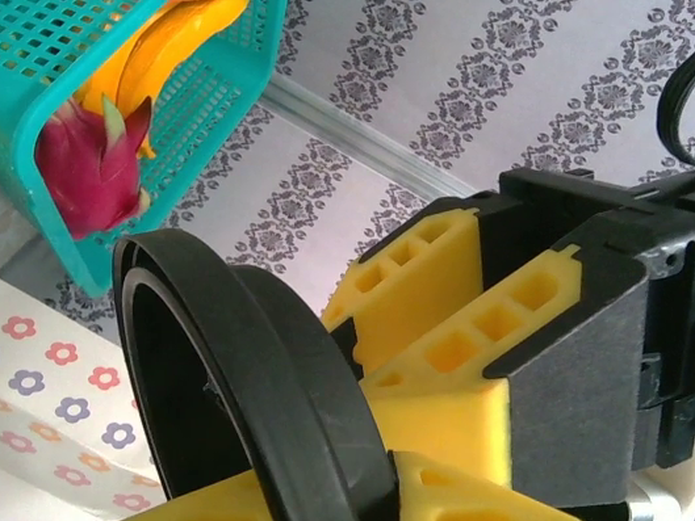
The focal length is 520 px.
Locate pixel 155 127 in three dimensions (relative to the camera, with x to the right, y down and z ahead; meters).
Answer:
(-0.206, -0.142, 0.560)

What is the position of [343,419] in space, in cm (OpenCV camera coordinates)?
(-0.1, 2.1, 6.7)

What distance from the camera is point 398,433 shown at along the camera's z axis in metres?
0.104

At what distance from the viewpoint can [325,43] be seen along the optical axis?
69.7 cm

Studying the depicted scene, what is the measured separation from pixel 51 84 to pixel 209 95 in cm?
32.9

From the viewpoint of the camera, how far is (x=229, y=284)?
0.074 m

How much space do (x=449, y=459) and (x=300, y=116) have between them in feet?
2.374

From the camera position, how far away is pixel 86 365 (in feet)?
0.822

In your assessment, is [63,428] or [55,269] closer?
[63,428]

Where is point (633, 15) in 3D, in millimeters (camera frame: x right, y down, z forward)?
(287, -246, 527)

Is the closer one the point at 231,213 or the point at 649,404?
the point at 649,404

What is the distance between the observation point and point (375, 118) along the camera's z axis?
2.476 feet

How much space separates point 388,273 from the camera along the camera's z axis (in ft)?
0.486

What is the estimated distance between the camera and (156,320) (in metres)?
0.123

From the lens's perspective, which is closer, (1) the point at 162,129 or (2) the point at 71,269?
(2) the point at 71,269

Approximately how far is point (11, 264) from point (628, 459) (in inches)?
23.49

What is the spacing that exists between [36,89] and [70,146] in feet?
0.338

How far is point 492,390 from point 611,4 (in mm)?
571

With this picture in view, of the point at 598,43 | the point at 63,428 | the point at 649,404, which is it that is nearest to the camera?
the point at 649,404

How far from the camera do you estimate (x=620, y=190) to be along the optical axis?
12.8cm

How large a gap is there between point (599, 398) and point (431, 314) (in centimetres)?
5.5

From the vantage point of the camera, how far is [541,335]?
0.319ft

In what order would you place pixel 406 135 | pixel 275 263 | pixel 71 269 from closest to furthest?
pixel 71 269 < pixel 275 263 < pixel 406 135
